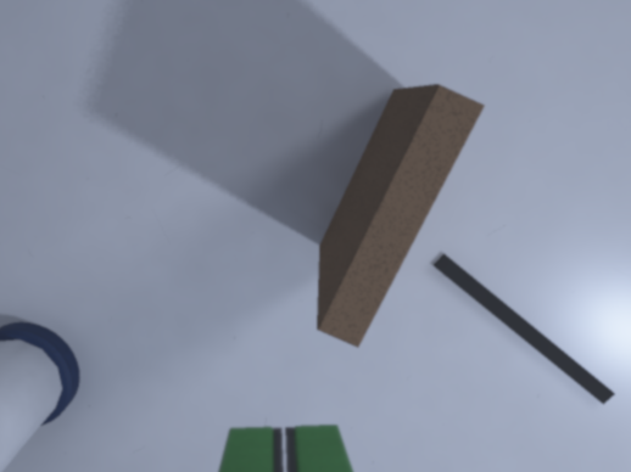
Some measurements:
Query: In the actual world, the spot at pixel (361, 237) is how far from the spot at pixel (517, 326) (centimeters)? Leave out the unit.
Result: 24
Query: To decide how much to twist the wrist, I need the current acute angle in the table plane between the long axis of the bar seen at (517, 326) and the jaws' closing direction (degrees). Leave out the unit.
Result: 40
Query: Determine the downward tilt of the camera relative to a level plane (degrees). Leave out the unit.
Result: 77
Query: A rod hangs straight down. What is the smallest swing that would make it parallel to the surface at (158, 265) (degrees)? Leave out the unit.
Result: 90
